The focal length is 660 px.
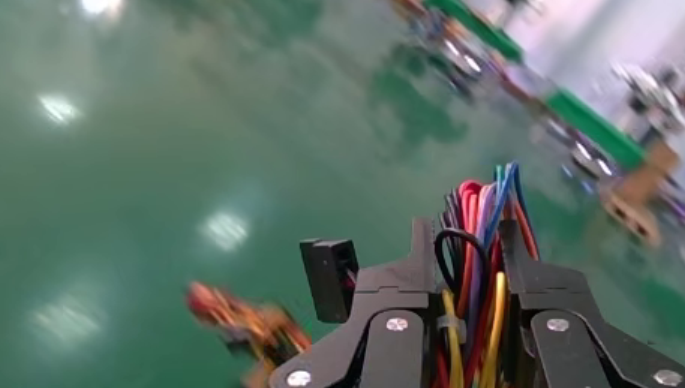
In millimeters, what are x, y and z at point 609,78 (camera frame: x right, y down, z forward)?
(2445, -1061, 5793)

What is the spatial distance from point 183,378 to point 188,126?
1155 millimetres

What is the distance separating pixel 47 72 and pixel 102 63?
0.257 meters

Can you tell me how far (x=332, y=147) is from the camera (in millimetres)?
3022

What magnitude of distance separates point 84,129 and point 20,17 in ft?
2.077

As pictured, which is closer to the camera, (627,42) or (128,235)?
(128,235)

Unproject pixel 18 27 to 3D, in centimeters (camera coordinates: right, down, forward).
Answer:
(-111.6, -57.6, 246.3)

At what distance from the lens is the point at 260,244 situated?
7.189 feet

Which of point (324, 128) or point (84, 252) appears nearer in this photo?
point (84, 252)

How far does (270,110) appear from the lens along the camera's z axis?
9.803ft

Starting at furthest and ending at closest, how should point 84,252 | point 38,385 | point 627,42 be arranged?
point 627,42 → point 84,252 → point 38,385

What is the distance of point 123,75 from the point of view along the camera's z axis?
8.438ft

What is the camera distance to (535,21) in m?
5.817

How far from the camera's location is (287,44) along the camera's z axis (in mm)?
3691

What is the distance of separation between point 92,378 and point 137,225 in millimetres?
561

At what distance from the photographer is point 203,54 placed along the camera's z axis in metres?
3.064

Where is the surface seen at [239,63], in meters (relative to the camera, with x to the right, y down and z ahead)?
(-0.472, -0.609, 3.199)

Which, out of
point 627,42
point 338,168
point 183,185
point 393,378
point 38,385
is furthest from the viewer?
point 627,42

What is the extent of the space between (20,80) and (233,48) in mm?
1206

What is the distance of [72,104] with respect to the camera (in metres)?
2.267

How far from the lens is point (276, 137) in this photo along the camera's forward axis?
2.828 m

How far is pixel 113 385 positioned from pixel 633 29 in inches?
216.06

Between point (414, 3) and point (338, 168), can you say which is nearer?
point (338, 168)
